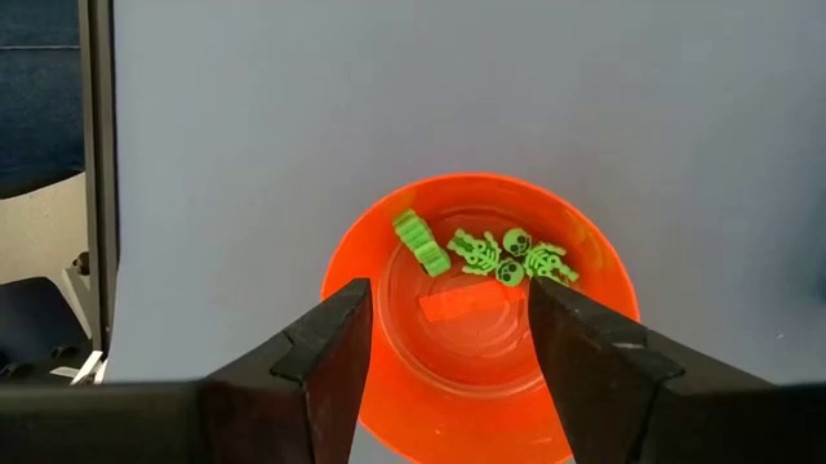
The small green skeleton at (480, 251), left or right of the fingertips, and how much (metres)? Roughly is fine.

It comes to 0.02 metres right.

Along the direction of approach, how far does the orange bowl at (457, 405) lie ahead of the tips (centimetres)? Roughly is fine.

It's 6 centimetres.

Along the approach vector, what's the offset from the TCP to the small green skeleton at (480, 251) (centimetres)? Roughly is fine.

Looks like 7 centimetres.

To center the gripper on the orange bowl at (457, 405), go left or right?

Pretty sure it's right.

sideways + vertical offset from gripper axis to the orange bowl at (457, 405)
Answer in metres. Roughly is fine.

It's 0.01 metres right and 0.09 metres down.

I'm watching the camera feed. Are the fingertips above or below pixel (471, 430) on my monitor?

In the photo, the fingertips are above pixel (471, 430).

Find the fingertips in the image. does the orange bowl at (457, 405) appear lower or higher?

In the image, the orange bowl at (457, 405) appears lower than the fingertips.

